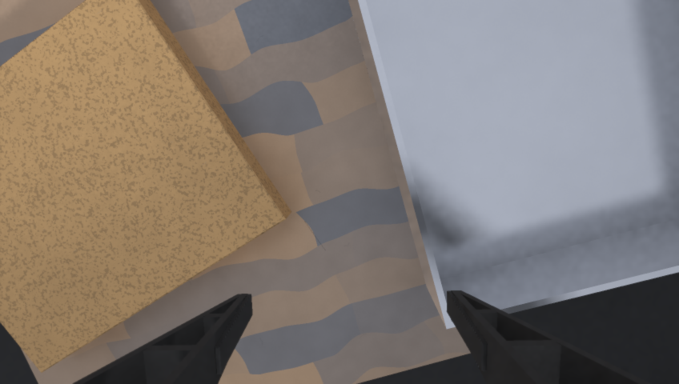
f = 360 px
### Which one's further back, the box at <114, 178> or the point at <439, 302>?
box at <114, 178>

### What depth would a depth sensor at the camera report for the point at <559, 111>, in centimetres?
22.3

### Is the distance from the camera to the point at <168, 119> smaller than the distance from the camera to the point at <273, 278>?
yes

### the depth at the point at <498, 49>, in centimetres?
21.8

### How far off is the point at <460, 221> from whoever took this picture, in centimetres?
23.6

